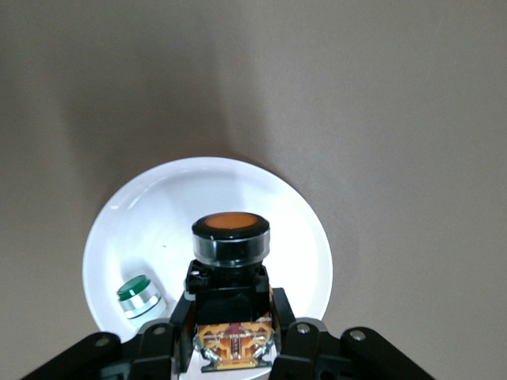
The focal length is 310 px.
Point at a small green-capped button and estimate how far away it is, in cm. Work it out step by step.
Location: (139, 295)
Endpoints: (121, 307), (158, 291)
Size in the image = sqrt((158 - 121)**2 + (307 - 291)**2) = 40 px
Real size ~ 2.7 cm
Depth = focal length * real size / size in the image = 310 * 2.7 / 40 = 20.9 cm
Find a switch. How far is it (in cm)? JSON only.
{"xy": [231, 235], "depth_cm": 12.4}
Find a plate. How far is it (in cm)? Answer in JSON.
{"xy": [158, 213], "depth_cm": 23.0}
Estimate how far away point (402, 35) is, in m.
0.218
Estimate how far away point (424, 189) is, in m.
0.243
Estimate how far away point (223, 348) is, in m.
0.133
